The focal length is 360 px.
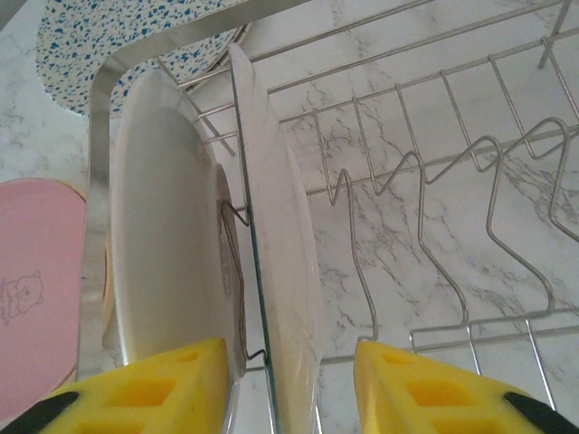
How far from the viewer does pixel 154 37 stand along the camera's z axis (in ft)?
0.65

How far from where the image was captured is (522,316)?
8.35 inches

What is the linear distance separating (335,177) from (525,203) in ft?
0.41

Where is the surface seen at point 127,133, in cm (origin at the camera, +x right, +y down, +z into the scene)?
(-4.4, -2.4, 9.6)

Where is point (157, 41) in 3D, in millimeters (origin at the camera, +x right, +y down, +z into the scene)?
(-74, -101, 198)

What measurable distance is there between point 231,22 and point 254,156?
0.14 metres

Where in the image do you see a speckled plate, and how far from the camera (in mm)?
(109,36), 359 mm

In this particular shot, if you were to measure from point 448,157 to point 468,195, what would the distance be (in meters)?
0.03

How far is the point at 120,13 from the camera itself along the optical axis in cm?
36.3

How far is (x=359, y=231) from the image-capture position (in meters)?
0.25

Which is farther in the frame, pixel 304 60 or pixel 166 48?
pixel 304 60

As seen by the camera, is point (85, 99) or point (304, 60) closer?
point (304, 60)

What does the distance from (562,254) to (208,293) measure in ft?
0.71

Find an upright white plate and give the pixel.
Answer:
(282,262)

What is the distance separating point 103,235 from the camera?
7.38 inches

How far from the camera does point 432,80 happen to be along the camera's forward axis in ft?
0.87

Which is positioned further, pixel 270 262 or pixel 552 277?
pixel 552 277

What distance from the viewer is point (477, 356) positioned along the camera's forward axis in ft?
0.70

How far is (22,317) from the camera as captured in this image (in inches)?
12.08
